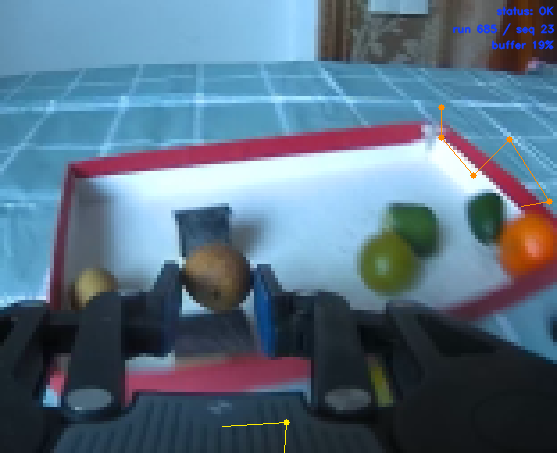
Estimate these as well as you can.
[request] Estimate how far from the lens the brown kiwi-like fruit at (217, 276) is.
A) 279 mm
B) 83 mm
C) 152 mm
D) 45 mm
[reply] C
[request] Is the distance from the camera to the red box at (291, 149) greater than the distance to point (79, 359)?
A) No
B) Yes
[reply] B
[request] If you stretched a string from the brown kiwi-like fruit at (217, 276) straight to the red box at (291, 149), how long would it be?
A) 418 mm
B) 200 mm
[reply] B
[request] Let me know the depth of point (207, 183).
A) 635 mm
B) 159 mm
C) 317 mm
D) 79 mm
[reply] C
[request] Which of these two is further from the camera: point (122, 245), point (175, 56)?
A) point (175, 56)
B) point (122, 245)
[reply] A
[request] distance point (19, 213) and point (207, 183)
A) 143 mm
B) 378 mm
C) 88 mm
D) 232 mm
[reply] A
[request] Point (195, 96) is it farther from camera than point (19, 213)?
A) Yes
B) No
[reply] A
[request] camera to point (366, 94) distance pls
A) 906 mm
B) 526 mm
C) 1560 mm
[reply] B
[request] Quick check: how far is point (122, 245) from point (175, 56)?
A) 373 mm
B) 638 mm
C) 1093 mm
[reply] B
